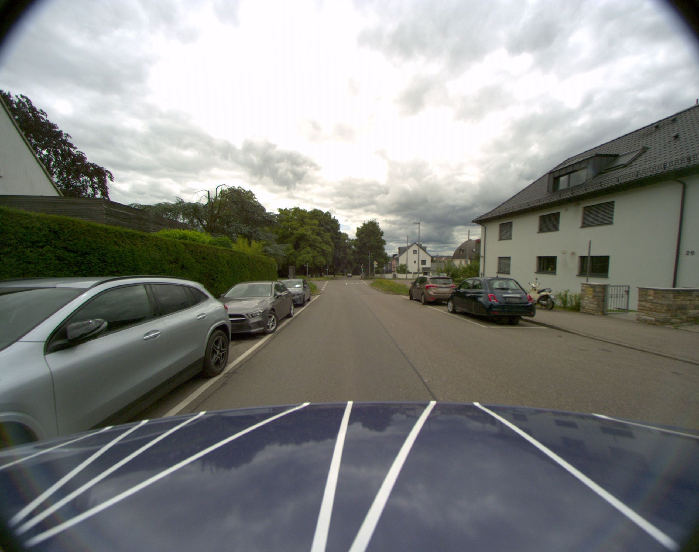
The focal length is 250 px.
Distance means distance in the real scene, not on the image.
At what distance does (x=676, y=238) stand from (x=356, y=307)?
45.5 feet

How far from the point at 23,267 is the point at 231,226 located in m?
23.1

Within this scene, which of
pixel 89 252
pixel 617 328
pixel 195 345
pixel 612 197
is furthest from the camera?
pixel 612 197

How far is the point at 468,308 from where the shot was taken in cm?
852

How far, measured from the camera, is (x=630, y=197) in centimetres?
1174

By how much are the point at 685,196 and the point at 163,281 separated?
1956 centimetres

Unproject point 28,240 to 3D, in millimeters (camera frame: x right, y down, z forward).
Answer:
(-5558, -669, 4228)

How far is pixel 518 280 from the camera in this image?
18734 mm

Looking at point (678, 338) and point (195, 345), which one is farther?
point (678, 338)

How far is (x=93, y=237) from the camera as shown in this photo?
533 centimetres

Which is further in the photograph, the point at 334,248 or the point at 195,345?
the point at 334,248

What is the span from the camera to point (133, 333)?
9.23ft

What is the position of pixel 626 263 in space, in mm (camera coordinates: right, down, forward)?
(13378, -750, 11912)

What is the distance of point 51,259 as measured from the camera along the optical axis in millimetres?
4579

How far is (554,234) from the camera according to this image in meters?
15.7

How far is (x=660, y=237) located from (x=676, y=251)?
857mm

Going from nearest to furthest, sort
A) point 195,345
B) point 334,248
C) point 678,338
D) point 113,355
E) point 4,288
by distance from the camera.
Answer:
point 113,355
point 195,345
point 4,288
point 678,338
point 334,248

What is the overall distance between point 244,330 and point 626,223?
1748 centimetres

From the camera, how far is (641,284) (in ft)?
37.3

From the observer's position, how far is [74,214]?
32.1 ft

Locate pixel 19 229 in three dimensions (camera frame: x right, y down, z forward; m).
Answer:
(-5.61, -0.84, 4.15)

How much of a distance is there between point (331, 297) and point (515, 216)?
49.7 ft

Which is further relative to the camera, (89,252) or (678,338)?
(678,338)
